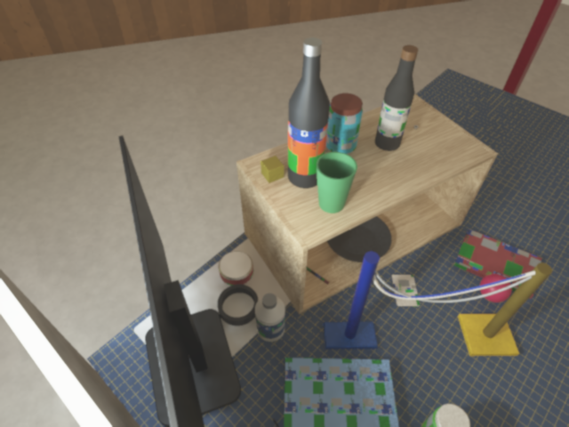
[INFO] depth at the card at (406, 287): 101.7 centimetres
[INFO] point (204, 277) or the jar at (344, 123) farther away: point (204, 277)
[INFO] point-to-point distance the jar at (344, 123)–the ball at (500, 295): 53.2 centimetres
[INFO] straight-line distance the card at (406, 287) to point (238, 227): 134.5 centimetres
[INFO] the bottle at (396, 102) to point (60, 126) dist: 263.6 centimetres
[INFO] point (271, 48) ↔ point (204, 277) distance: 291.1 centimetres
[INFO] the bottle at (396, 102) compared to point (317, 265), nearer: the bottle at (396, 102)
